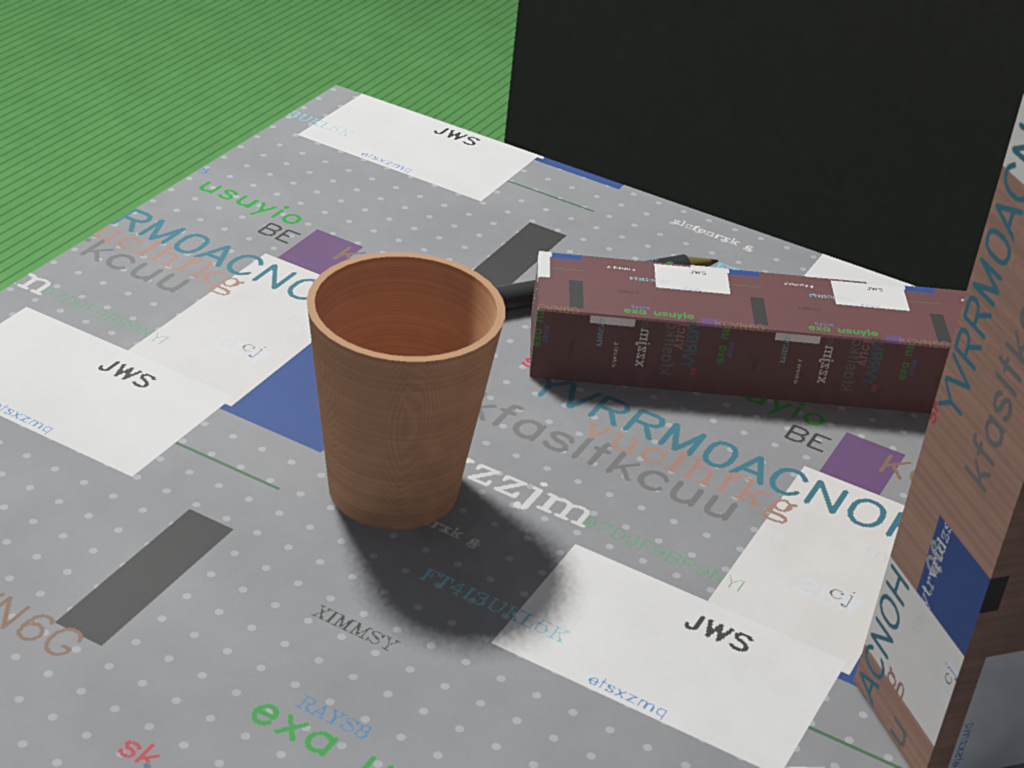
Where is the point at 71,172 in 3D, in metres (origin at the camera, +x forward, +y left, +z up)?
(2.763, 0.693, 0.333)

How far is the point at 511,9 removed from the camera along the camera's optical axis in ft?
11.278

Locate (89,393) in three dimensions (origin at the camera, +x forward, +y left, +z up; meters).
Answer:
(0.746, 0.179, -0.004)

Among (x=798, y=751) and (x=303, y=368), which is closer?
(x=798, y=751)

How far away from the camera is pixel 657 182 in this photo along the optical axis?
4.011 feet

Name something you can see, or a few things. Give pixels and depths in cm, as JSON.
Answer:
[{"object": "box", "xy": [740, 332], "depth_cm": 76.9}]

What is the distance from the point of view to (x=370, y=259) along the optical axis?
686mm

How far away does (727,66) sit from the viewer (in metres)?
1.153

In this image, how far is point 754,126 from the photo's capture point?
3.819 feet

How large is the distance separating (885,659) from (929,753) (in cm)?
3.7

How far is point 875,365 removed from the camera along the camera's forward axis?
30.60 inches

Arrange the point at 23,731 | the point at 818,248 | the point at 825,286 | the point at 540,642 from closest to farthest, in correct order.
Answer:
the point at 23,731 → the point at 540,642 → the point at 825,286 → the point at 818,248

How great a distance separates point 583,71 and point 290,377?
510mm

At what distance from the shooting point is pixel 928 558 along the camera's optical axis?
1.925ft

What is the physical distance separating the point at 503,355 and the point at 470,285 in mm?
116

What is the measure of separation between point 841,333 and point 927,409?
0.057 metres

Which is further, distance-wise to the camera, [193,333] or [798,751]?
[193,333]

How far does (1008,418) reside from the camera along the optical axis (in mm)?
534
